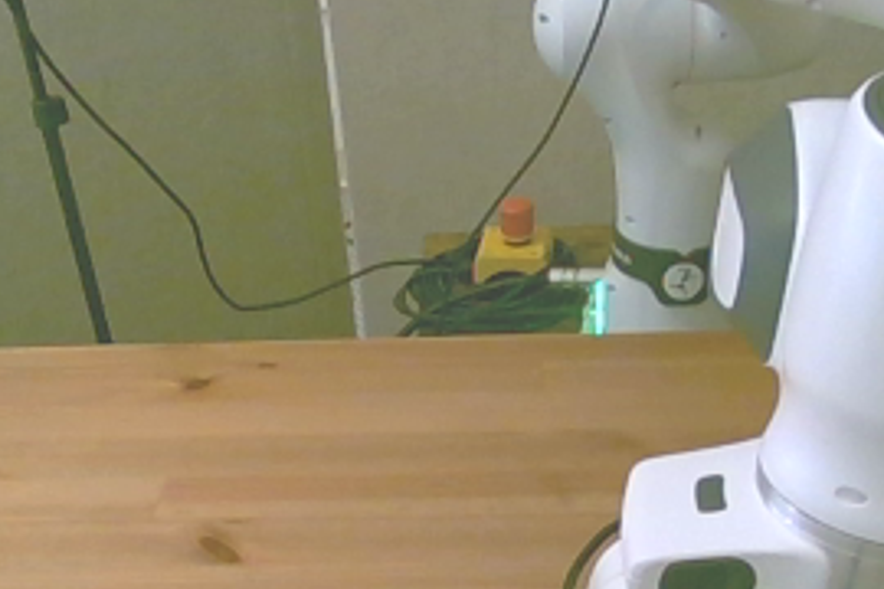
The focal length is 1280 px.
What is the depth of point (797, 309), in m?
0.406
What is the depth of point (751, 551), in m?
0.426
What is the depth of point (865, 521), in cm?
40.5
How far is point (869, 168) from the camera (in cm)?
37.0
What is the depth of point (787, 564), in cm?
42.2
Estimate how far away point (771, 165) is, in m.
0.444
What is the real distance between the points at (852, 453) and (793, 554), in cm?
4.1
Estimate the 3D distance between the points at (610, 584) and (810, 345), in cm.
11.9
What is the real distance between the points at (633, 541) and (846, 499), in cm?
7.5
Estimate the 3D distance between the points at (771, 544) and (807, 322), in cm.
7.5
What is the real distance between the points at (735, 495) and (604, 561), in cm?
5.9
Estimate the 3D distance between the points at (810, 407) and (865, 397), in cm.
2.5
